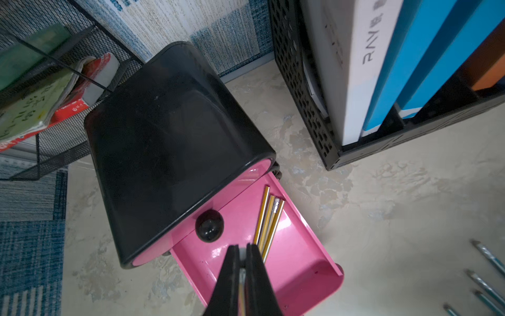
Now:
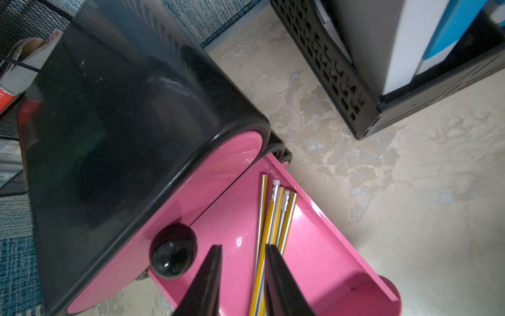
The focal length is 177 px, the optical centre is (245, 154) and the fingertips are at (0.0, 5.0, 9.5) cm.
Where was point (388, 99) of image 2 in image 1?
[346, 149]
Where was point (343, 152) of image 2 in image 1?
[317, 177]
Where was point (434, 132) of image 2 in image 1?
[375, 172]
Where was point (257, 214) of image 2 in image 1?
[256, 213]
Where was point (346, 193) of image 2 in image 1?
[317, 208]
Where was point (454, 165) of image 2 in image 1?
[385, 195]
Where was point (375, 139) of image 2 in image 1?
[339, 172]
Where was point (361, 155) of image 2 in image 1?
[328, 182]
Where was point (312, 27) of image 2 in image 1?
[303, 92]
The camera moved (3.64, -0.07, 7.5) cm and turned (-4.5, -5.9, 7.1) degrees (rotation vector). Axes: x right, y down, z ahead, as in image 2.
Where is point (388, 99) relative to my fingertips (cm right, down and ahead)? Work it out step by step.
In image 1: (346, 149)
Lens distortion: small, but non-square pixels can throw off triangulation
Depth ≈ 14.3 cm
Right of the camera ≈ 11.6 cm
Down from the camera ≈ -4.1 cm
From the fingertips = (right, down, depth) − fingertips = (11.6, -4.1, 14.3) − (0.0, 5.0, 9.5) = (11.6, -9.1, 4.8) cm
If I closed now, would that point be between the fingertips? no
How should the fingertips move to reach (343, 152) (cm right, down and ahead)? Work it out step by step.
In image 1: (317, 177)
Lens distortion: small
Without the rotation = (317, 177) rotated by (4.5, 5.9, -7.1) degrees = (340, 153)
Parallax in x = 340 − 343 = -3 px, too small to triangulate
Depth ≈ 22.1 cm
Right of the camera = (x − centre x) × depth ÷ focal length = (343 − 245) × 22.1 ÷ 177 = 12.2 cm
Down from the camera = (y − centre y) × depth ÷ focal length = (152 − 154) × 22.1 ÷ 177 = -0.2 cm
From the fingertips = (right, down, depth) − fingertips = (12.2, -0.2, 22.1) − (0.0, 5.0, 9.5) = (12.2, -5.2, 12.6) cm
If I closed now, would that point be between the fingertips? no
